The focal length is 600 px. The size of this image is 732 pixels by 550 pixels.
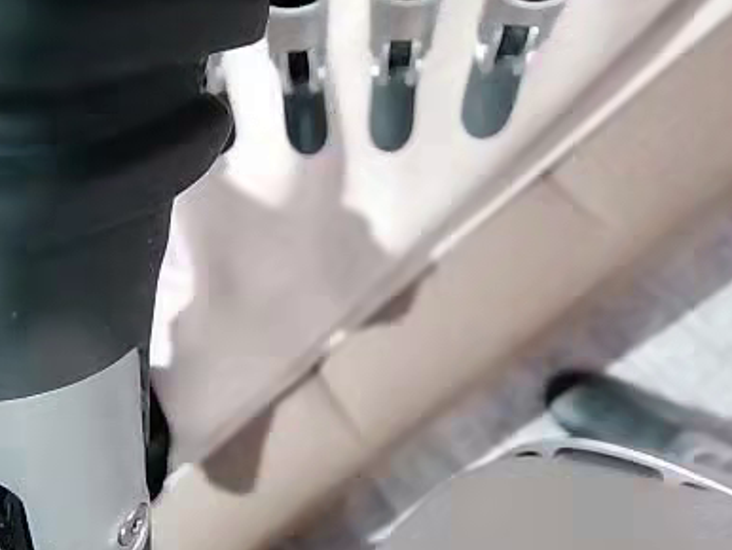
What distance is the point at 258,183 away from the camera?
0.296 metres

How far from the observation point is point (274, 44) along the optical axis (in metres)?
0.153

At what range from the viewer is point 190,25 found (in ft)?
0.196

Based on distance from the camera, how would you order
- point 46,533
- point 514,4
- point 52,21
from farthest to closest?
point 514,4 → point 46,533 → point 52,21

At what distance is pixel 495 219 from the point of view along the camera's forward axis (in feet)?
1.081

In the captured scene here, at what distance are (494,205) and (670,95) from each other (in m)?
0.106

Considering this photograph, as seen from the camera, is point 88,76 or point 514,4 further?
point 514,4

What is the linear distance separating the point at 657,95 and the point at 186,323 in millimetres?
273

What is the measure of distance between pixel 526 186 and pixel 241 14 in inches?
10.94

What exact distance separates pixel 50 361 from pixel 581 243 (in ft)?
1.093

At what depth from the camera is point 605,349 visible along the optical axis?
0.545 metres

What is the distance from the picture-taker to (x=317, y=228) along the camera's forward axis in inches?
11.68

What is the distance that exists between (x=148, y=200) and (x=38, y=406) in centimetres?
2.8

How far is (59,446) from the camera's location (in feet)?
0.231

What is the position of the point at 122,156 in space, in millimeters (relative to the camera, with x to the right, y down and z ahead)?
(-24, -12, 56)

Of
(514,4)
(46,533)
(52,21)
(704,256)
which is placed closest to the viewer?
(52,21)

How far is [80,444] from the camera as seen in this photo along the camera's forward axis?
7.2cm

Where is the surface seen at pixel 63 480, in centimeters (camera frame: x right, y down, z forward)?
(-4.0, 2.7, 7.4)

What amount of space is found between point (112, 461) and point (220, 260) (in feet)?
0.769

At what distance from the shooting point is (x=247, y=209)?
299 millimetres

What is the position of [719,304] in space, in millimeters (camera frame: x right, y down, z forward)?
(331, 29, 604)

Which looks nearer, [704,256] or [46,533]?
[46,533]

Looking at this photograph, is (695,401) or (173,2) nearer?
(173,2)
